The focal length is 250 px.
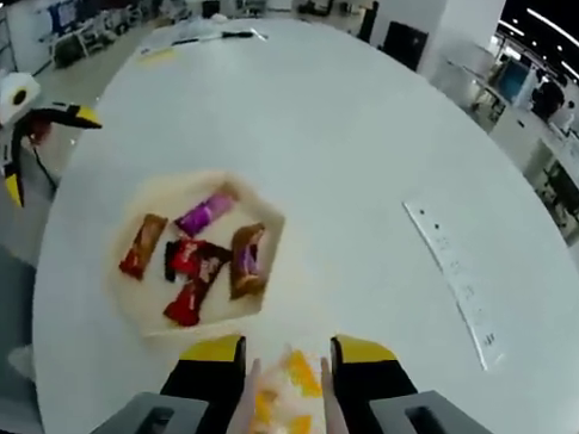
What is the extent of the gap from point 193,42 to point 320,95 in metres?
0.705

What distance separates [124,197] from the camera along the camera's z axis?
32.0cm

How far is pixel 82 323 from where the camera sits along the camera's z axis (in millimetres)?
204

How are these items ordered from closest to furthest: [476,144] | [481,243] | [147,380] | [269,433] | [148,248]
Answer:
[269,433] → [147,380] → [148,248] → [481,243] → [476,144]

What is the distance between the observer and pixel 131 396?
172 millimetres

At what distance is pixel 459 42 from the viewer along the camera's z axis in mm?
1651

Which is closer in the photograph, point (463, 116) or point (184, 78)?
point (184, 78)

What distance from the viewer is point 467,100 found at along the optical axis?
198.8 centimetres

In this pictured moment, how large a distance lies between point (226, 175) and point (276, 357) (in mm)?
230

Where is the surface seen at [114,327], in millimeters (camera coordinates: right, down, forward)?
(-197, 121, 213)

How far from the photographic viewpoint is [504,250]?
0.348 m

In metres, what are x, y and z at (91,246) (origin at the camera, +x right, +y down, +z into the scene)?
(-0.270, 0.036, 0.266)

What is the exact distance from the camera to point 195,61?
67.2 centimetres

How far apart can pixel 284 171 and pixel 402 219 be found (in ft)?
0.643

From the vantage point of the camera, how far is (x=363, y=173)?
40.8 cm

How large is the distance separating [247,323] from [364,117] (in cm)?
49.6

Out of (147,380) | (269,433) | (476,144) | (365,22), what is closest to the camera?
(269,433)

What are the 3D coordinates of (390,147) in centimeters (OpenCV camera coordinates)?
(20.5, -14.3, 47.1)

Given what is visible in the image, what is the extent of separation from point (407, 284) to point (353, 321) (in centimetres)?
9.3

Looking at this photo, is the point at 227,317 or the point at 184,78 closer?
the point at 227,317

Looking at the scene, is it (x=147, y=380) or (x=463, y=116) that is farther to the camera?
(x=463, y=116)

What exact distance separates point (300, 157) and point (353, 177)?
0.093 meters

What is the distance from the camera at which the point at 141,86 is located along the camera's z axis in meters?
0.548
